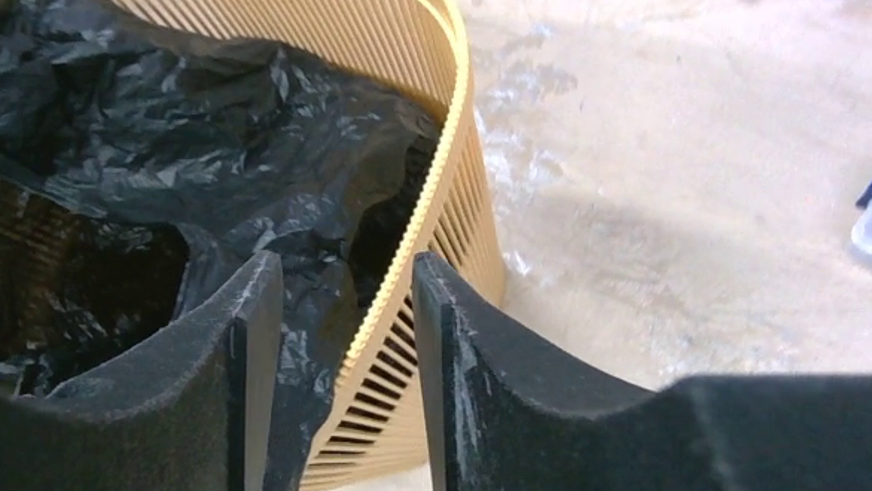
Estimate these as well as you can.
To be level with the trash bag at (14, 162), the gripper must still advance 0.105 m.
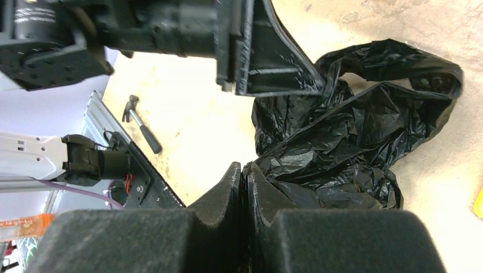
To be level with the trash bag at (334, 136), the gripper must still advance 0.066 m.
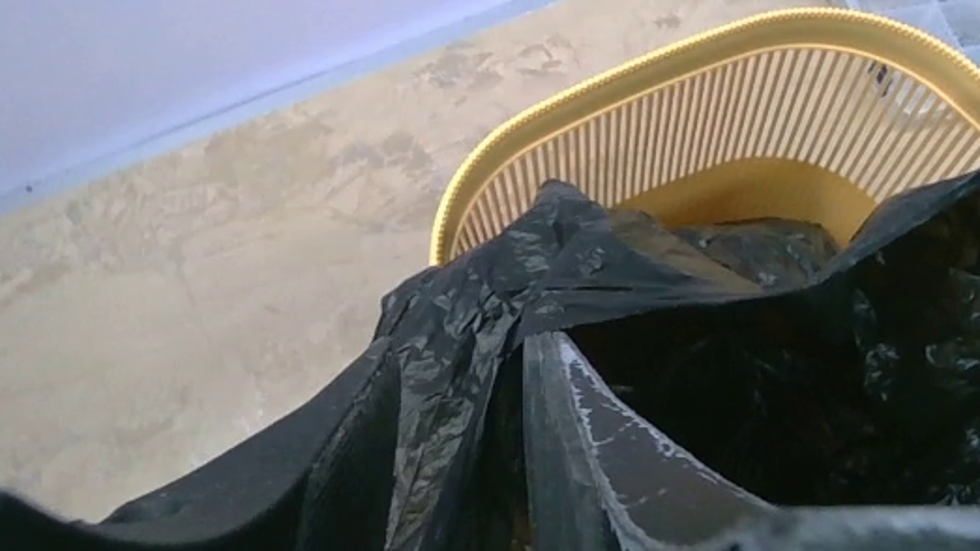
To be level with the trash bag at (859, 375), the gripper must still advance 0.071 m.
